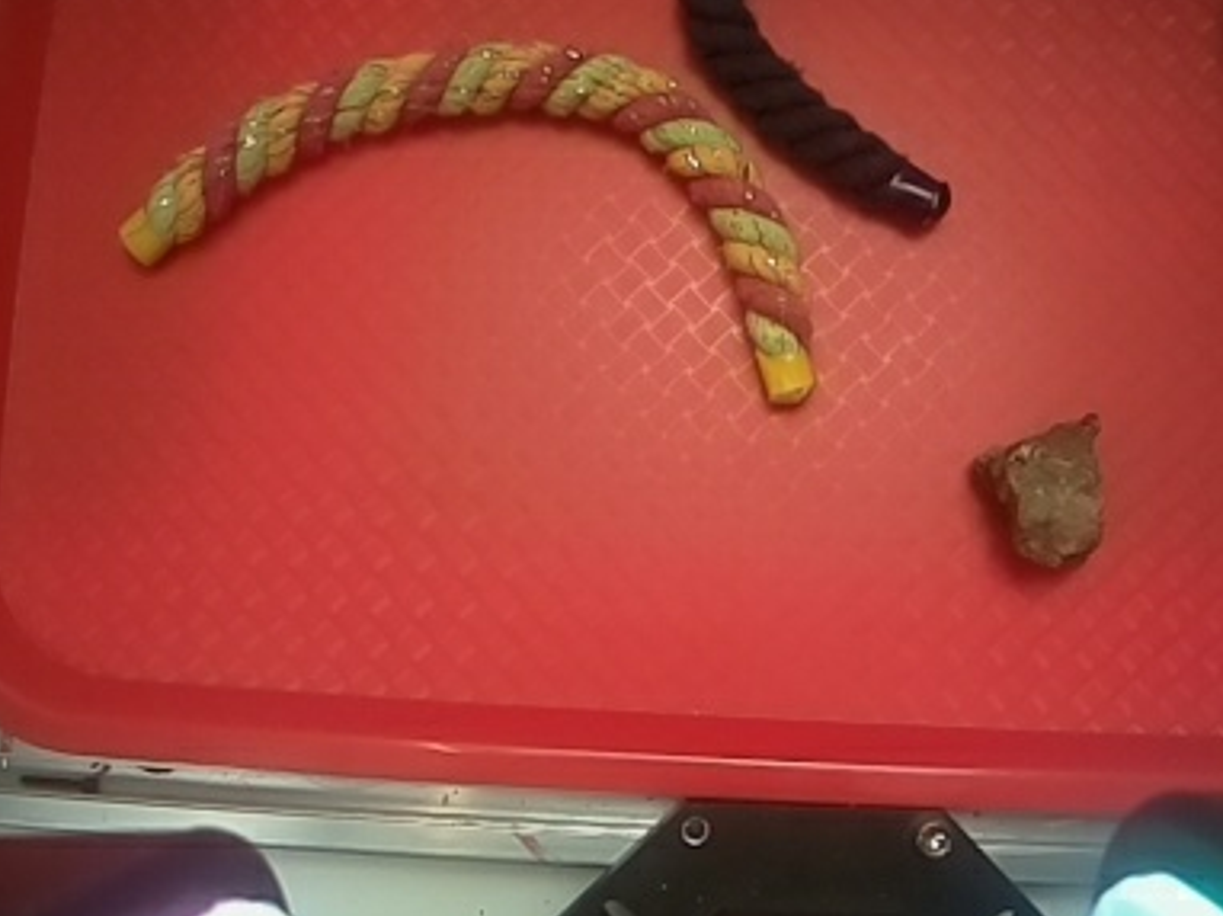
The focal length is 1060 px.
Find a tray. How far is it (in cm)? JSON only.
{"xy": [657, 687], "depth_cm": 28.1}
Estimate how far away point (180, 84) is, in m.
0.292
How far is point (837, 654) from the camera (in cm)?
28.1
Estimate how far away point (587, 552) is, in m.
0.283
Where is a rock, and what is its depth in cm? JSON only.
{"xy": [1045, 494], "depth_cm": 25.7}
